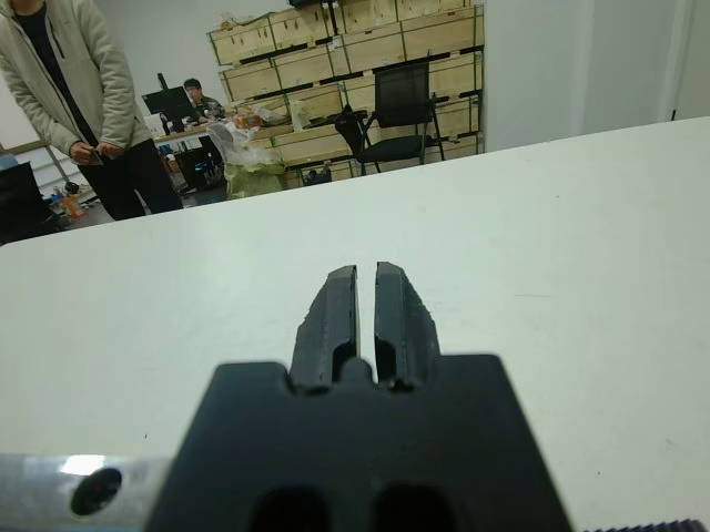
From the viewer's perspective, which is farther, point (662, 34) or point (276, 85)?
point (276, 85)

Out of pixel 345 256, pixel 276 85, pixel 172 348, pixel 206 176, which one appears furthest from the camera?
pixel 206 176

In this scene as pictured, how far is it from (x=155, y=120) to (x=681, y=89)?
4739 millimetres

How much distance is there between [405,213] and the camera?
1.328 feet

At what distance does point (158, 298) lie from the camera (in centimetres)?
33.8

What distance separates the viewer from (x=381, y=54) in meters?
2.592

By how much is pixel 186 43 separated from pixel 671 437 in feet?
14.503

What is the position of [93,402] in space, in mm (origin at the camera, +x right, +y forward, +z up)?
(-190, 226, -82)

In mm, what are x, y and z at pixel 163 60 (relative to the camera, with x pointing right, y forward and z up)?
(-2114, 3378, 2338)

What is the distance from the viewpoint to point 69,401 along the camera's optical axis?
231 millimetres

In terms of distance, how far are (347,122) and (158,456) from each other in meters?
2.537

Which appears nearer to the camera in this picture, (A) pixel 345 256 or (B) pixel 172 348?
(B) pixel 172 348

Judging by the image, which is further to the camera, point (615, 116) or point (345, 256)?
point (615, 116)

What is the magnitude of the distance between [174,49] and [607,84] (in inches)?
154.66

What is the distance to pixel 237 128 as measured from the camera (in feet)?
9.069

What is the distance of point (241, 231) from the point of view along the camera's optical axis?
0.464 m

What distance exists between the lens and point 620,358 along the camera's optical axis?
6.99 inches

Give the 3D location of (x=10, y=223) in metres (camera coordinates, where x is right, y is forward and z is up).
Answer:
(-2.095, 1.866, 0.360)

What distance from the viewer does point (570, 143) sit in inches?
20.19

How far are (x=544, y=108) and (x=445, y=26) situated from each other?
37.58 inches

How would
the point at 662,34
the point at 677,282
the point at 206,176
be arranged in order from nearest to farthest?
the point at 677,282, the point at 662,34, the point at 206,176

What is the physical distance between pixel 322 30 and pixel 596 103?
217.6cm

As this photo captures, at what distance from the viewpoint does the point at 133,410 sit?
0.213 meters
